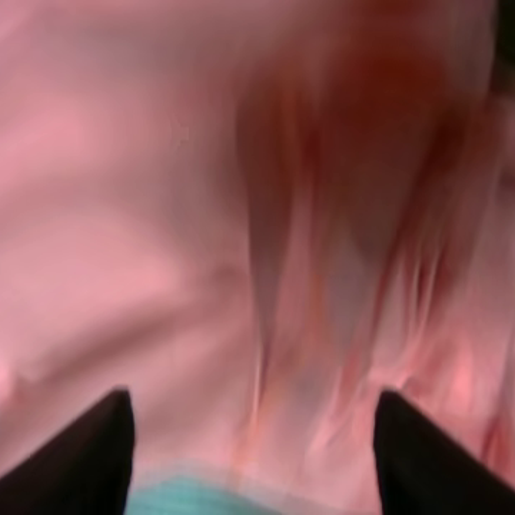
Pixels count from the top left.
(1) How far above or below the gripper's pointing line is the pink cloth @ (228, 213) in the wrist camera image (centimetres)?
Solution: 1.0 centimeters up
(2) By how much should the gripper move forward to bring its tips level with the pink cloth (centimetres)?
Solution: Roughly 10.1 centimeters
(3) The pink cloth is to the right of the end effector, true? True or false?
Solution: False
